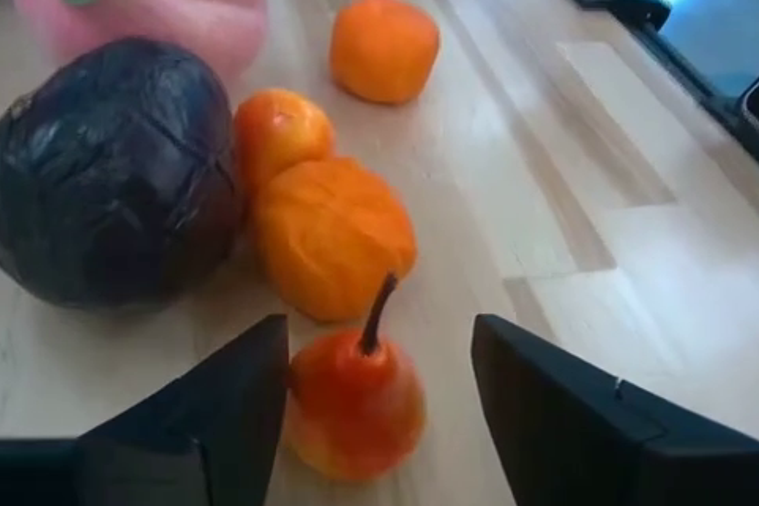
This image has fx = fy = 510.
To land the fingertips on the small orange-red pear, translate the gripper 0.7 cm to the left, 0.7 cm down and 1.4 cm back.
